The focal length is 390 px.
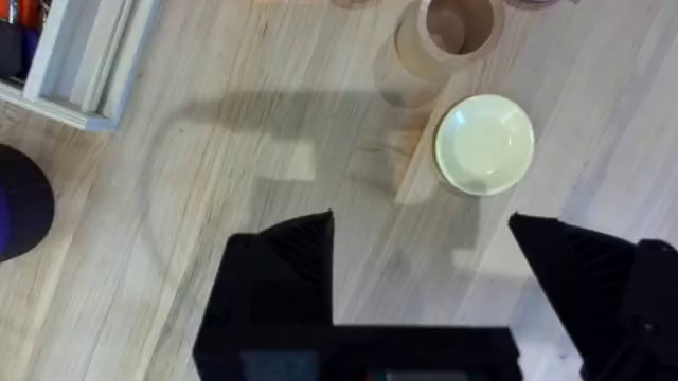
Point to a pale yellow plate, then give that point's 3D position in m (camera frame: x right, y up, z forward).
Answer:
(486, 145), at (0.122, 0.040, 0.313)

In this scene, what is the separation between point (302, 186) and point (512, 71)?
7.59 inches

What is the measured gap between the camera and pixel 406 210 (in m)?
0.321

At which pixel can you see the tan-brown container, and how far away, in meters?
(445, 38), 0.300 meters

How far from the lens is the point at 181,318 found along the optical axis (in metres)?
0.323

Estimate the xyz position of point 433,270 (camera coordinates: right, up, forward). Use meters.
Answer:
(0.083, -0.065, 0.329)

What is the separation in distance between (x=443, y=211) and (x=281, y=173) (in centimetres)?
13.8

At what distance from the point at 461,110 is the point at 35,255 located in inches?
14.12

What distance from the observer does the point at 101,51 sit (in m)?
0.282

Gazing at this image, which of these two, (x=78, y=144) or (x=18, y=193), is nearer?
(x=18, y=193)

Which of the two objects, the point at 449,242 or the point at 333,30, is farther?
the point at 449,242

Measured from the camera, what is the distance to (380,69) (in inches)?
11.97

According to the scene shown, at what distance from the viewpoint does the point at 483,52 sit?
25.0cm

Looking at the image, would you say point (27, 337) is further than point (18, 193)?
Yes

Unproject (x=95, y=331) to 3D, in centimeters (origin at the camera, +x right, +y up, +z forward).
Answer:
(-20.0, -11.4, 32.1)

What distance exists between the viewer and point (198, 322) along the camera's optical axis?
1.064ft

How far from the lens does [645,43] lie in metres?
0.313

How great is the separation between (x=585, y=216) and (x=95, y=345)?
0.428 m

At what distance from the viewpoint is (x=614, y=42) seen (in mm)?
311
